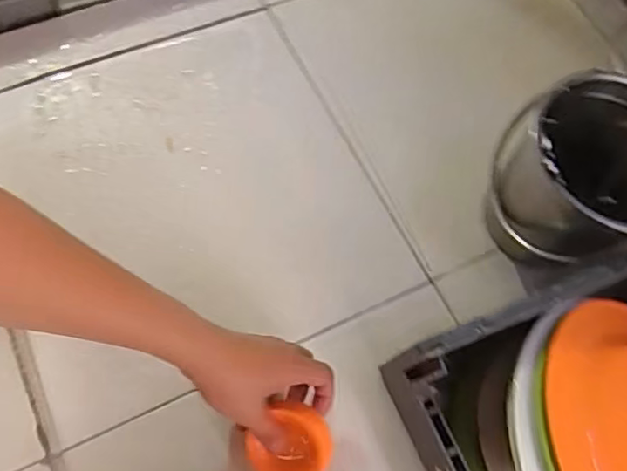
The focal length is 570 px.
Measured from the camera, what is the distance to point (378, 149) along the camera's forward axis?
66.1 cm

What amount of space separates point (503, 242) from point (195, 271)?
32.6cm

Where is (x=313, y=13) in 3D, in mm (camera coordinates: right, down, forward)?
(-1, -283, 730)

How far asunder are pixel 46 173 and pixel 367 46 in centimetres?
40.9

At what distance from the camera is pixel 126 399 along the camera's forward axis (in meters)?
0.516

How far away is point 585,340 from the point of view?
1.674 ft

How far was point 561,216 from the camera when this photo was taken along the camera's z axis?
555mm

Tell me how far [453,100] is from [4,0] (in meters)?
0.530

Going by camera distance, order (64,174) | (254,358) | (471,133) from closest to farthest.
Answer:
(254,358), (64,174), (471,133)

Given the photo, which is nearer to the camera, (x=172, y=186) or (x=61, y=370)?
(x=61, y=370)

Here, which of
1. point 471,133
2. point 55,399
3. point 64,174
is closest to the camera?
point 55,399

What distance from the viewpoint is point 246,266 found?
0.590 meters

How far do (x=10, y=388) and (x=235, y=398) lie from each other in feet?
0.665

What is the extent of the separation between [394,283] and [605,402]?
20.7cm

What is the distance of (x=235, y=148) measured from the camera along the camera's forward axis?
639 millimetres

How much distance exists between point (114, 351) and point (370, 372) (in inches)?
9.67

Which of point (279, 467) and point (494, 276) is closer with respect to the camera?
point (279, 467)

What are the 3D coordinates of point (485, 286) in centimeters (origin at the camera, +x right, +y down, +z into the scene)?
(17.7, 5.3, 62.0)

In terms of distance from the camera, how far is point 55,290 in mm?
344

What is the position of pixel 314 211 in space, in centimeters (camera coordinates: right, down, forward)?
(0.0, -2.6, 62.6)

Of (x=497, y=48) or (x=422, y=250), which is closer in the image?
(x=422, y=250)

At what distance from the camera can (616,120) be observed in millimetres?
562

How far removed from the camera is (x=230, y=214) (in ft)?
2.010
